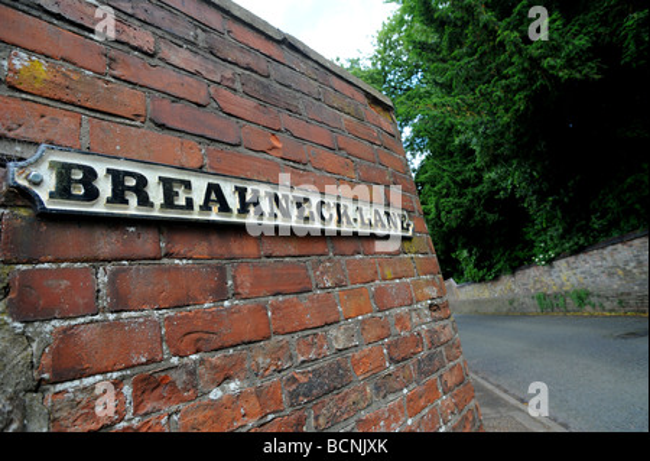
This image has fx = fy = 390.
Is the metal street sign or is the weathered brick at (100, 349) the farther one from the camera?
metal street sign

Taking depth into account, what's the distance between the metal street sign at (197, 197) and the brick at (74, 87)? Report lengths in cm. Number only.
23.8

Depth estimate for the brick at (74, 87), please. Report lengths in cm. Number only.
58.2

